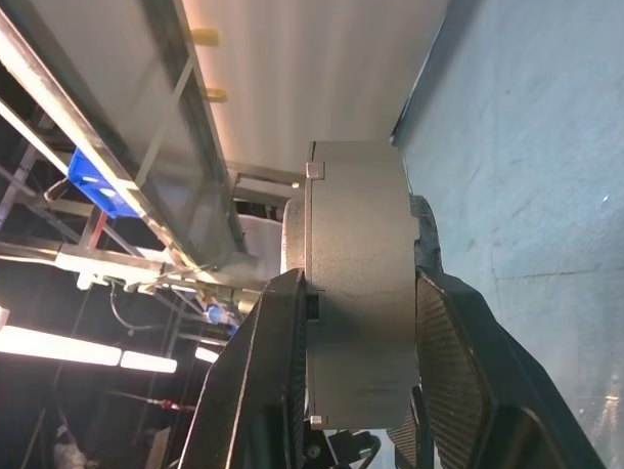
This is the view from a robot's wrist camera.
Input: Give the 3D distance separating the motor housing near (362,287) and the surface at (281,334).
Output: 1.0 inches
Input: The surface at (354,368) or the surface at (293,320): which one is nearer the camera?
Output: the surface at (293,320)
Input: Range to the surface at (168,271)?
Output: 35.6 inches
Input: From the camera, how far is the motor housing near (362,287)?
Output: 3.6 inches
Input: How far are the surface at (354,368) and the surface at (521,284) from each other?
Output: 7.8 inches
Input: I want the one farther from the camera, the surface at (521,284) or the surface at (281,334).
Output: the surface at (521,284)
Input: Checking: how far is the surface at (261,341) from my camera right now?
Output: 2.8 inches
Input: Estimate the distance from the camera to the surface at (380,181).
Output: 4.0 inches
